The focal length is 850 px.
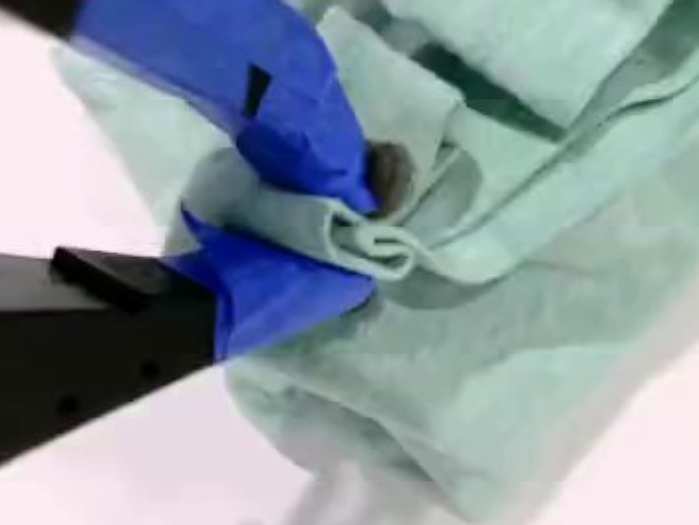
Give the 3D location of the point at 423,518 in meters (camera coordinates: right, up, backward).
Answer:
(0.017, -0.064, -0.194)

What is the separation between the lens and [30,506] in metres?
0.27

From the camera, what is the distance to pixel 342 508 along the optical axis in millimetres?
207

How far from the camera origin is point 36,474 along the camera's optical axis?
267mm

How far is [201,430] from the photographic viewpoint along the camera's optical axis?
23.7 centimetres

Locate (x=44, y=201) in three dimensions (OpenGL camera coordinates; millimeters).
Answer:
(-101, 22, -304)

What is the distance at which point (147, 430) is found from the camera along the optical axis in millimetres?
248

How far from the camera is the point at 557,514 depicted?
17.7 centimetres

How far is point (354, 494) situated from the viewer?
0.675 feet

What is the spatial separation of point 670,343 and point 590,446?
0.097 feet

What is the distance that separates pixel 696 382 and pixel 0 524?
0.682 feet

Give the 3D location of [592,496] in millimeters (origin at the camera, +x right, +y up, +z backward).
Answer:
(51, -54, -174)

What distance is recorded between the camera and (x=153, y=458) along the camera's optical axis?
0.24 m

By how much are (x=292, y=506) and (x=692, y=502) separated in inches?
3.83

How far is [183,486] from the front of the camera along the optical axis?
23.6 cm
